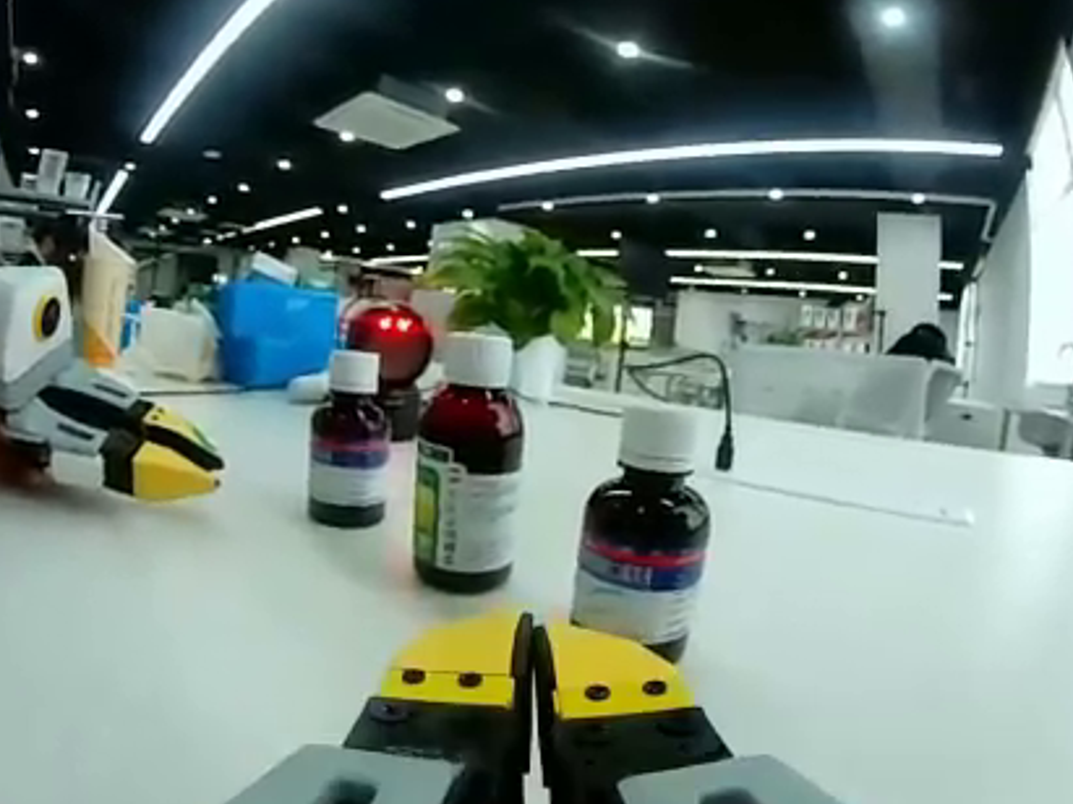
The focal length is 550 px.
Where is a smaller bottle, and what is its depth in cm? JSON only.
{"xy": [646, 531], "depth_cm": 17.4}
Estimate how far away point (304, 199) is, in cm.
537.5
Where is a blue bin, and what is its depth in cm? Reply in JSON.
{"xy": [275, 324], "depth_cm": 71.7}
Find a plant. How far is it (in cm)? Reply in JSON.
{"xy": [523, 285], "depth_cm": 96.1}
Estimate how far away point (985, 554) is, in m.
0.278
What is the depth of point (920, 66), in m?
2.507
